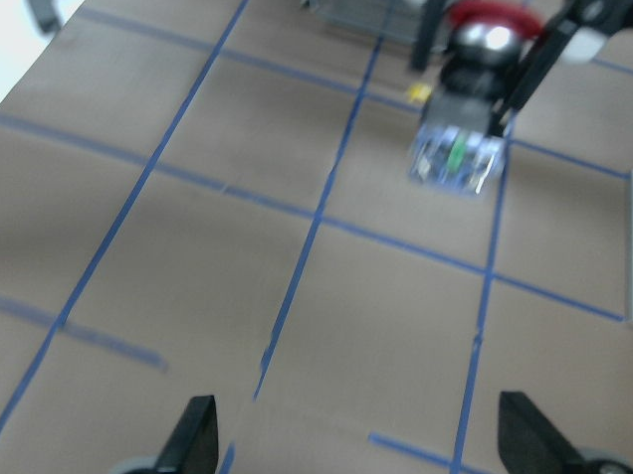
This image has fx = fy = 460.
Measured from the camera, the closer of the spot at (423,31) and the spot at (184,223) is the spot at (423,31).
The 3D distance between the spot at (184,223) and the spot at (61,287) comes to 16 cm.
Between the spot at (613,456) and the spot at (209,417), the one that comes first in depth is the spot at (209,417).
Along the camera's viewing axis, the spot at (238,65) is 72 cm out.
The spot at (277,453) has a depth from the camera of 50 cm.
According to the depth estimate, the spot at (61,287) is 55 cm from the camera.
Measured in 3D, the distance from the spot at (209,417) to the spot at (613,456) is 58 cm.
